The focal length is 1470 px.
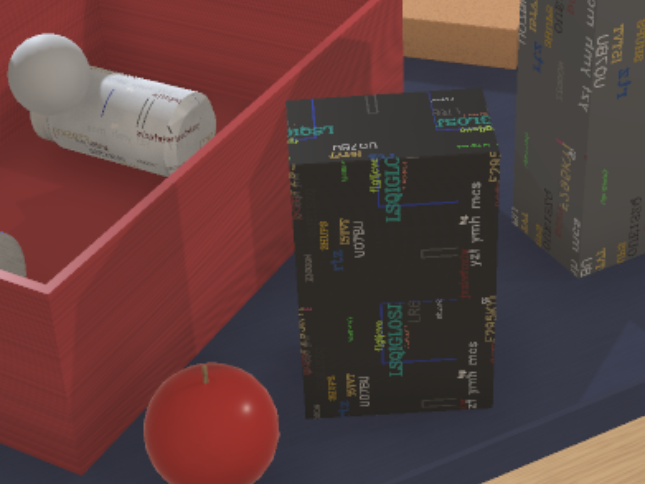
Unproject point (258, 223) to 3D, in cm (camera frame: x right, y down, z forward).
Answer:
(-3.8, -1.1, 87.6)

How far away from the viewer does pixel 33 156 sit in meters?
1.033

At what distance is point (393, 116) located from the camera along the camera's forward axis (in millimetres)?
740

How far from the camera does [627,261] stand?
0.906 meters

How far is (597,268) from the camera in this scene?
0.897 m

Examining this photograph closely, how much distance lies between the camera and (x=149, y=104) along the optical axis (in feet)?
3.183

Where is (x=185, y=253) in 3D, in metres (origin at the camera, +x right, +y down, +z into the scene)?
(-0.076, 0.006, 0.809)

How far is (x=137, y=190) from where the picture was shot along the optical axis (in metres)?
0.990

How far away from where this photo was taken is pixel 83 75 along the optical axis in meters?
0.961

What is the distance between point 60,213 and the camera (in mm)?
971

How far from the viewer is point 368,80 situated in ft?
3.159

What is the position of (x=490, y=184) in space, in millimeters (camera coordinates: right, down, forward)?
(82, -28, 718)
